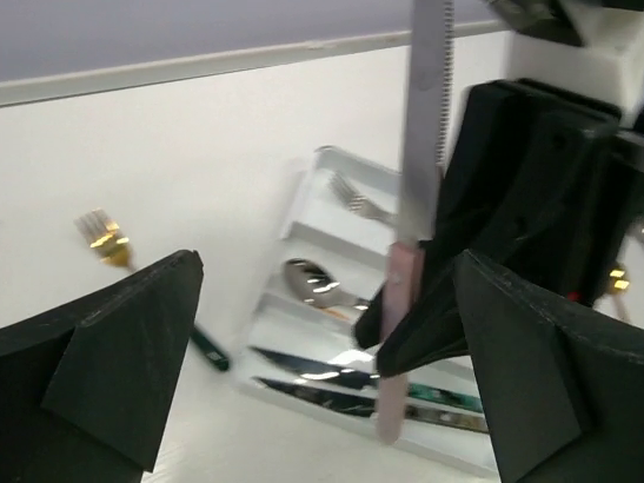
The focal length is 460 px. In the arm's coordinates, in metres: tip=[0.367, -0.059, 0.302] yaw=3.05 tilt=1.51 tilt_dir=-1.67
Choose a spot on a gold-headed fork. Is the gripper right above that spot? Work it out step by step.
Gold-headed fork: pixel (104, 237)
Going straight down, the gripper lands at: (259, 423)
Offset right in the image ≈ -0.159 m
Offset up in the image ≈ 0.147 m
Image right, in the arm's axes = (cos(yaw), sin(yaw)) = (cos(3.05), sin(3.05)) = (-0.996, 0.091)
Image up, in the arm's axes = (-sin(yaw), cos(yaw)) = (-0.091, -0.996)
Move = offset right · image right + offset up · image up = -0.159 · (-0.996, 0.091) + 0.147 · (-0.091, -0.996) = (0.145, -0.161) m
Target = tip + move = (0.367, -0.059) + (0.145, -0.161) = (0.512, -0.220) m
Distance to move = √(0.145² + (-0.161)²) = 0.217 m
Lined up (within 0.02 m)? 0.217 ≥ 0.02, so no
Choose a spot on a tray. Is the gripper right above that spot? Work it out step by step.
Tray: pixel (307, 194)
Going straight down, the gripper lands at: (259, 423)
Offset right in the image ≈ 0.028 m
Offset up in the image ≈ 0.234 m
Image right, in the arm's axes = (cos(yaw), sin(yaw)) = (cos(3.05), sin(3.05)) = (-0.996, 0.091)
Image up, in the arm's axes = (-sin(yaw), cos(yaw)) = (-0.091, -0.996)
Move = offset right · image right + offset up · image up = 0.028 · (-0.996, 0.091) + 0.234 · (-0.091, -0.996) = (-0.049, -0.231) m
Target = tip + move = (0.367, -0.059) + (-0.049, -0.231) = (0.318, -0.290) m
Distance to move = √((-0.049)² + (-0.231)²) = 0.236 m
Lined up (within 0.02 m)? 0.236 ≥ 0.02, so no
